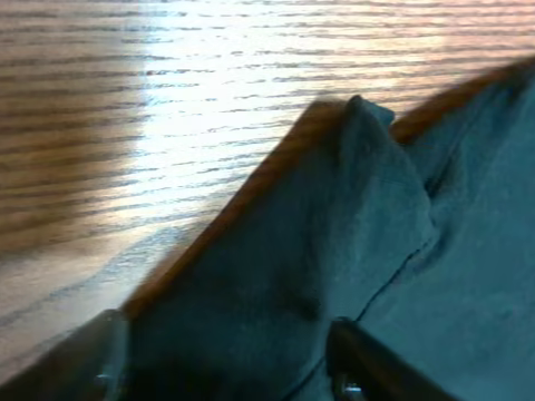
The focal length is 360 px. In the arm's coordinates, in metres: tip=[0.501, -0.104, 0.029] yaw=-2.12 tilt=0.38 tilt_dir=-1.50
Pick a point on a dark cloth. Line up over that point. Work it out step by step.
Dark cloth: pixel (417, 238)
Where the gripper would land: (199, 281)
Gap right in the image ≈ 0.088 m
Gap up in the image ≈ 0.008 m
Image right, in the arm's axes = (cos(yaw), sin(yaw)) = (cos(-2.12), sin(-2.12)) = (-0.522, -0.853)
Image up, in the arm's axes = (-sin(yaw), cos(yaw)) = (0.853, -0.522)
Move = gap right × image right + gap up × image up = 0.088 × (-0.522, -0.853) + 0.008 × (0.853, -0.522) = (-0.039, -0.079) m
Goal = tip + move = (0.501, -0.104) + (-0.039, -0.079) = (0.462, -0.183) m
Distance to move = √((-0.039)² + (-0.079)²) = 0.088 m
Lined up already (within 0.02 m)? 0.088 ≥ 0.02, so no
